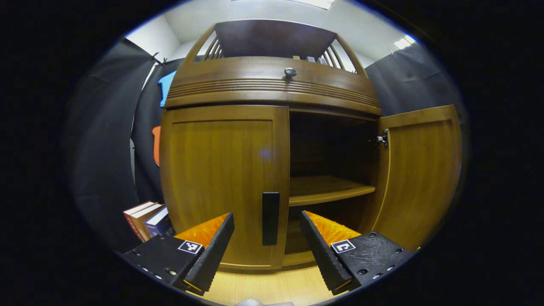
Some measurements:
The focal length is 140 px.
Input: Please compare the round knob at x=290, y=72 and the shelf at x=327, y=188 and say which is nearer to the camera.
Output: The round knob
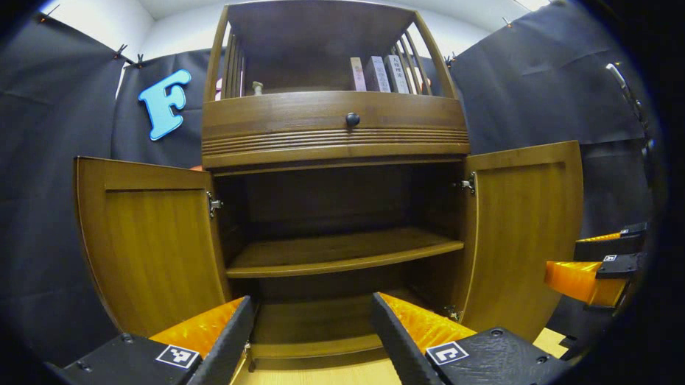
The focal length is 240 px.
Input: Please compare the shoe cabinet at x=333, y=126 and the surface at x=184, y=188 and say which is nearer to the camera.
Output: The surface at x=184, y=188
